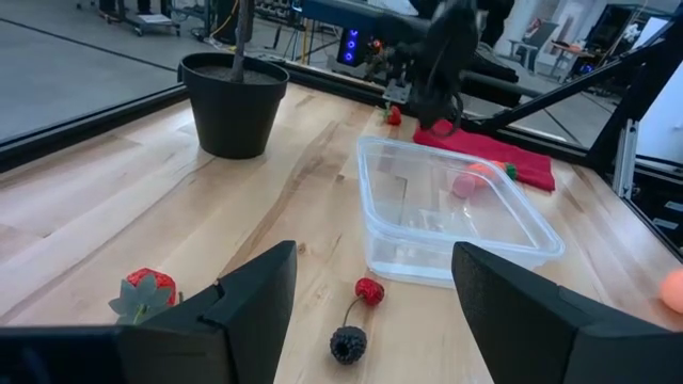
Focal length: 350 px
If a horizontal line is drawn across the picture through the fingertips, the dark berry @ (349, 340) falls below it.
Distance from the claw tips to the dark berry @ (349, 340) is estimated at 0.140 m.
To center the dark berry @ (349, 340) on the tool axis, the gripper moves 0.007 m to the left and 0.112 m down.
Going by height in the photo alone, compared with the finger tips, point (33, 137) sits higher.
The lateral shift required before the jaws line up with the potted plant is 0.122 m to the left.
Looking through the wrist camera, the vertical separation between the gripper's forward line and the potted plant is 0.042 m up.
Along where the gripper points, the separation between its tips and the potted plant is 0.274 m.
